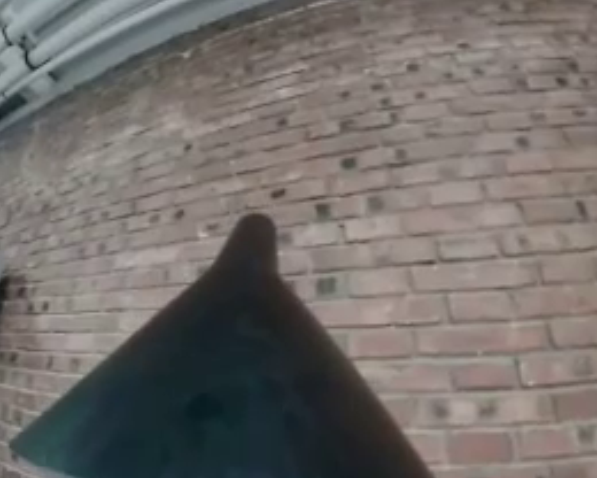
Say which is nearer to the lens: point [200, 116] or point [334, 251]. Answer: Point [334, 251]
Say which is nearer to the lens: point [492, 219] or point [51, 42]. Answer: Point [492, 219]
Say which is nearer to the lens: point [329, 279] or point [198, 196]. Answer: Point [329, 279]
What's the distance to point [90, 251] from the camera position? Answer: Approx. 90.5 cm
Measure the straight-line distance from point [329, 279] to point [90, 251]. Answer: Approx. 69.9 cm
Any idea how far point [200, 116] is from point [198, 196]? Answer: Approx. 32.6 cm
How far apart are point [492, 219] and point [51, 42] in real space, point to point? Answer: Approx. 174.7 cm
